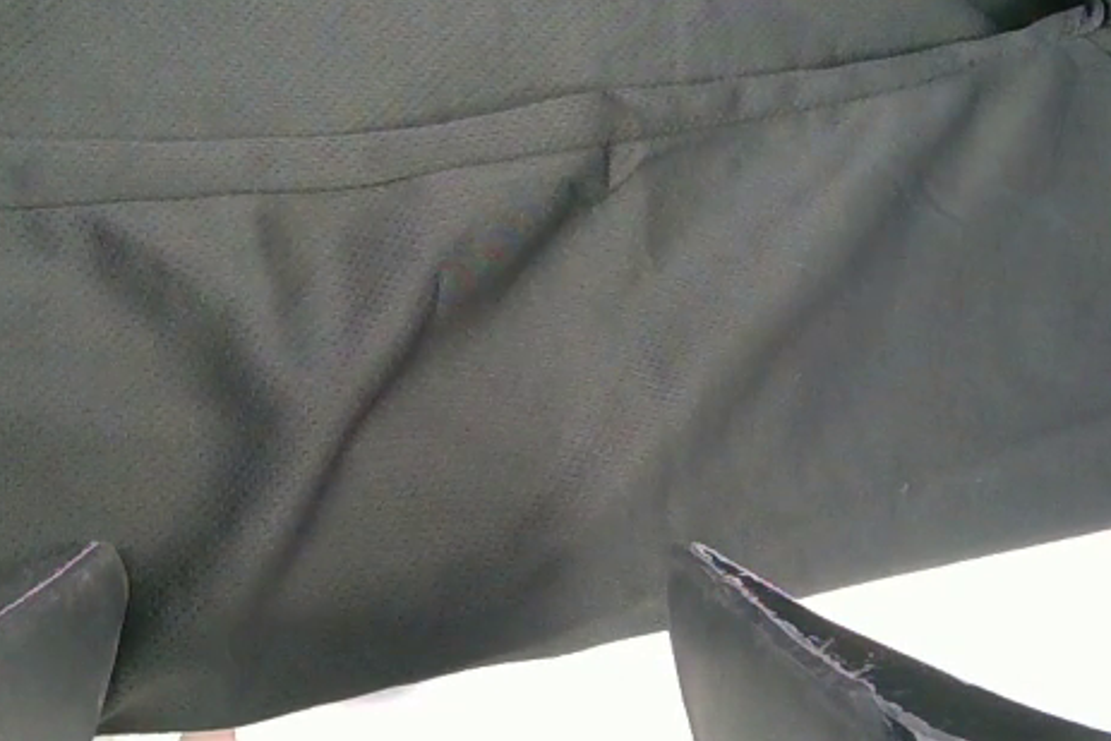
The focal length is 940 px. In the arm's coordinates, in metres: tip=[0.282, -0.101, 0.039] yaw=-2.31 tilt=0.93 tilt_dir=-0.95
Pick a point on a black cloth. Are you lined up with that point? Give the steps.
Black cloth: pixel (387, 231)
Where the gripper would land if it went straight down: (355, 551)
Offset right in the picture ≈ 0.006 m
Offset up in the picture ≈ 0.061 m
Picture right, in the arm's axes = (cos(yaw), sin(yaw)) = (cos(-2.31), sin(-2.31)) = (-0.674, -0.739)
Picture up, in the arm's axes = (-sin(yaw), cos(yaw)) = (0.739, -0.674)
Move = offset right × picture right + offset up × picture up = 0.006 × (-0.674, -0.739) + 0.061 × (0.739, -0.674) = (0.041, -0.046) m
Target = tip + move = (0.282, -0.101) + (0.041, -0.046) = (0.323, -0.147) m
Distance to move = √(0.041² + (-0.046)²) = 0.062 m
Lined up (within 0.02 m)? 0.062 ≥ 0.02, so no
